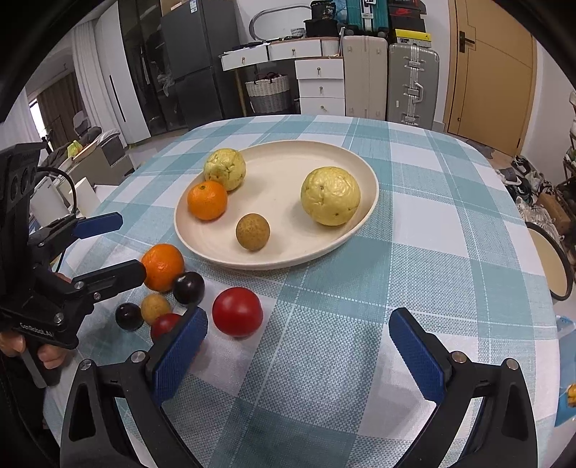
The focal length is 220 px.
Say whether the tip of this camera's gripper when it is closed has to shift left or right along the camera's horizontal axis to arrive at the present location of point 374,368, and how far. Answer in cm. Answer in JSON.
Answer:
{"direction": "right", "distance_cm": 4.7}

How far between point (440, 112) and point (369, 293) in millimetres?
2370

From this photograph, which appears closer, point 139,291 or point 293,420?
point 293,420

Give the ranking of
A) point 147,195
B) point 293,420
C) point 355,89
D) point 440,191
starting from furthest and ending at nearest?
point 355,89, point 147,195, point 440,191, point 293,420

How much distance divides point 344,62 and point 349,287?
1716mm

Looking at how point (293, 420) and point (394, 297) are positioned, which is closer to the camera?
point (293, 420)

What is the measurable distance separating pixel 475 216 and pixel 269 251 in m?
0.231

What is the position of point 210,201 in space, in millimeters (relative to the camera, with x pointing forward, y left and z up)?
(200, 85, 46)

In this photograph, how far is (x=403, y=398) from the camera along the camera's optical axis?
100mm

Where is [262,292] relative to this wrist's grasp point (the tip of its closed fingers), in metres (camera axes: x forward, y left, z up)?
(0.033, 0.028, 0.003)

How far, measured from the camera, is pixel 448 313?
13.1cm

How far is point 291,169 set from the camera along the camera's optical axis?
0.264 meters

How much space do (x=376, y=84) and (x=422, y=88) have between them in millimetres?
342

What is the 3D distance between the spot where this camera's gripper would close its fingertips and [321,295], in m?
0.031

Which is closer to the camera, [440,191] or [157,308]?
[157,308]

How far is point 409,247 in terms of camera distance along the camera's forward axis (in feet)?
0.573

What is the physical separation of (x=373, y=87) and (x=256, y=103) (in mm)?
1014

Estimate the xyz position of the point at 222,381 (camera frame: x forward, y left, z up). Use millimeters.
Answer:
(119, 50, -87)

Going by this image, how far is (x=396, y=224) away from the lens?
194 millimetres

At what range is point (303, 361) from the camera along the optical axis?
0.413ft

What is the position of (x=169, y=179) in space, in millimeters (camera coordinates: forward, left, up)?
(316, 219, 119)

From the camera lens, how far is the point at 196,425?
97 mm

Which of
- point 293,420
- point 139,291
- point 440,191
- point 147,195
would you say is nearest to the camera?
point 293,420

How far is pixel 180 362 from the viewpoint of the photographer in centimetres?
7.4

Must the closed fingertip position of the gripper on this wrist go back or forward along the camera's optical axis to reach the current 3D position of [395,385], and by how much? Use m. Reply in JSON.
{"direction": "back", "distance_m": 0.022}

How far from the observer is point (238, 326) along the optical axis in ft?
0.404

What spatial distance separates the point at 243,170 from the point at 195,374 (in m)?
0.210
